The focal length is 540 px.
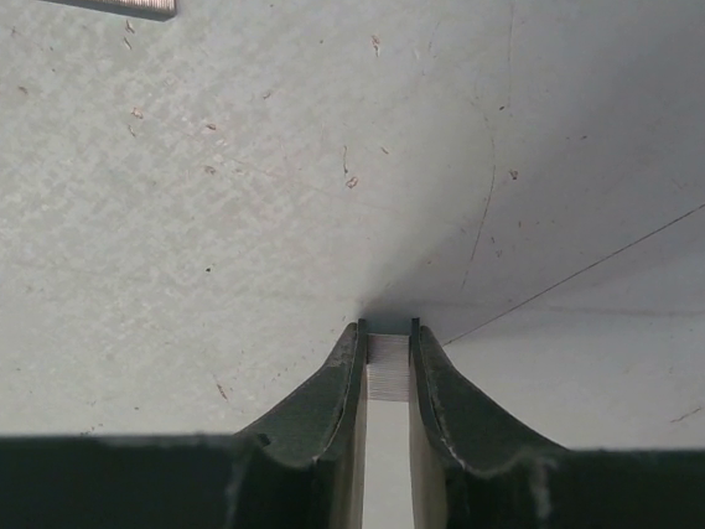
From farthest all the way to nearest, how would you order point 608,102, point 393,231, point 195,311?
point 195,311, point 393,231, point 608,102

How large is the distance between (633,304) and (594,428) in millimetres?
50

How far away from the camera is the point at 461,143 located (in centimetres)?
11.8

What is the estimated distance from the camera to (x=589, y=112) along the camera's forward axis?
0.363 ft

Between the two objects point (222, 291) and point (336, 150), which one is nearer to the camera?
point (336, 150)

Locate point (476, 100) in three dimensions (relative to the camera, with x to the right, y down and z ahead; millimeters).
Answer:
(27, -35, 113)

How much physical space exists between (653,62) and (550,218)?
39 mm

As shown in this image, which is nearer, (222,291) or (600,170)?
(600,170)

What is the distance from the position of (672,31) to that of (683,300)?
6.9cm

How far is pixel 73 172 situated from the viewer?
0.14 meters

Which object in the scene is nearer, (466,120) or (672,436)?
(466,120)

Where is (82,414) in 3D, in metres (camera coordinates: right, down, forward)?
(-0.092, 0.051, 0.188)

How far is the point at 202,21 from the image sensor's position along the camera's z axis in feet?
0.36

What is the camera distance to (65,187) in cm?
13.8

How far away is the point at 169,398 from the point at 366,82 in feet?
0.40

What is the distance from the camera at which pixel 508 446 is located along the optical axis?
0.07 m

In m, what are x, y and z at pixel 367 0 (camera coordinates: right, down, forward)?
(0.003, -0.052, 0.105)

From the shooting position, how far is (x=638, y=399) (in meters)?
0.15

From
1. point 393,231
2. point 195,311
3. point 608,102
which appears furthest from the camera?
point 195,311

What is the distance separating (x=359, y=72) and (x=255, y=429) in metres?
0.07

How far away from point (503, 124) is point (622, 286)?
0.06 m

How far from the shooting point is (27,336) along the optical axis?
0.555 ft

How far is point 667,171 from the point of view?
0.12m
